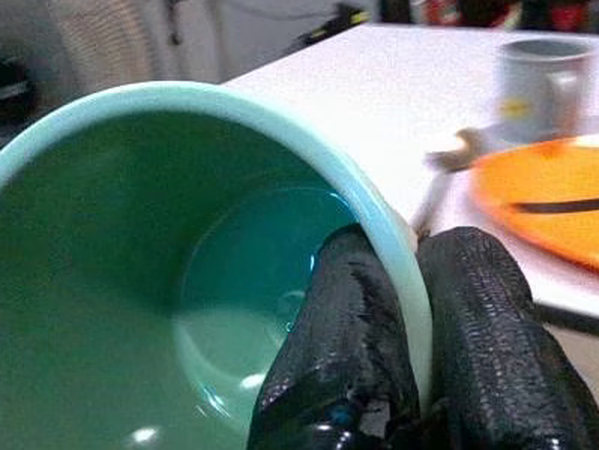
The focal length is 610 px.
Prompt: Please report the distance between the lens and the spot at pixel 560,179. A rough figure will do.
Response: The camera is 43 centimeters from the spot at pixel 560,179.

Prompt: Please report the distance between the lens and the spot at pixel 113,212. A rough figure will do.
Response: The camera is 11 centimeters from the spot at pixel 113,212.

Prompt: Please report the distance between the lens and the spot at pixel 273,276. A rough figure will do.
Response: The camera is 14 centimeters from the spot at pixel 273,276.

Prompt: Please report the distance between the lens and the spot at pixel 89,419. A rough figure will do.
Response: The camera is 11 centimeters from the spot at pixel 89,419.

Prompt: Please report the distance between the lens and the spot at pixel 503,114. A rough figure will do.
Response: The camera is 51 centimeters from the spot at pixel 503,114.

